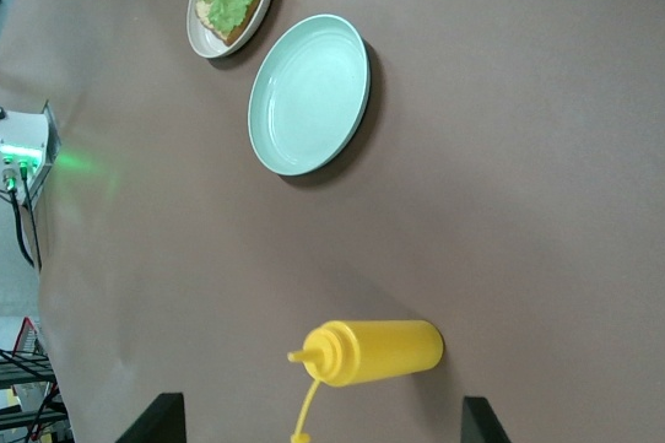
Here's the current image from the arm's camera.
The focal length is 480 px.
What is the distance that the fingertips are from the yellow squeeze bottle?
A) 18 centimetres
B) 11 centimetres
A
